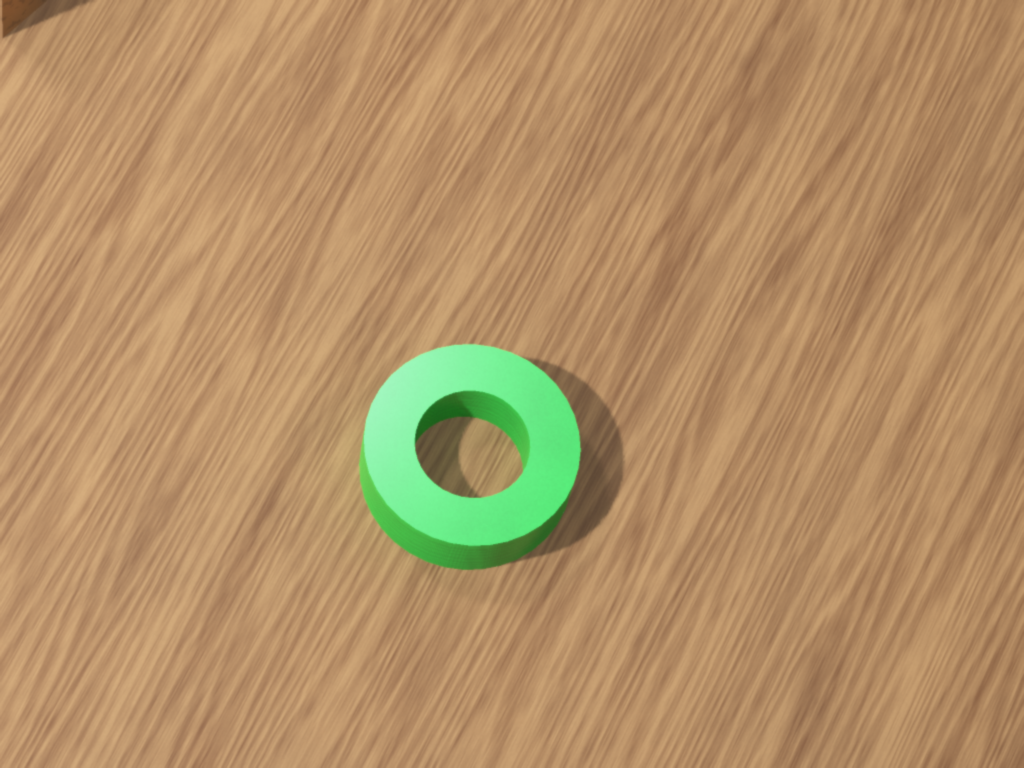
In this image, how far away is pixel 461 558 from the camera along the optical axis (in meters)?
1.134

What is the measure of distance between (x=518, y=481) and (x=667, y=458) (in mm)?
51

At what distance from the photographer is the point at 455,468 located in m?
1.153

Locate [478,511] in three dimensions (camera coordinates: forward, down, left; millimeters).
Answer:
(1128, 35, 9)

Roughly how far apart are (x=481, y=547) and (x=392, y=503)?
27mm

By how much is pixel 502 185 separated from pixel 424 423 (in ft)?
0.269

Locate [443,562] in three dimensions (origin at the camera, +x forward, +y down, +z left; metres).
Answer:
(1.138, 0.049, 0.019)

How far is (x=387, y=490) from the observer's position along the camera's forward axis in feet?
3.701

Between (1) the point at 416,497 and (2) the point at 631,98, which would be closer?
(1) the point at 416,497

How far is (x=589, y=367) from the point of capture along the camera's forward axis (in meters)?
1.170

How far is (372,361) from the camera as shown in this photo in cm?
116.3

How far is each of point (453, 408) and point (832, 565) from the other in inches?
4.50

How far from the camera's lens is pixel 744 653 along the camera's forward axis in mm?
1141

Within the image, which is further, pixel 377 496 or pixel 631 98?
pixel 631 98

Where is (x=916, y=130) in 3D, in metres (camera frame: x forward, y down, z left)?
(1.210, -0.074, -0.118)

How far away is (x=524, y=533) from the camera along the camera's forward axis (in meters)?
1.127

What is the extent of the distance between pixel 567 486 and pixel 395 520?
48mm

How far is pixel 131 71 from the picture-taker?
1.191 metres

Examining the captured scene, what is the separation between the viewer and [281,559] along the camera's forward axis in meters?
1.137

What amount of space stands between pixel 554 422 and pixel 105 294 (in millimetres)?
133
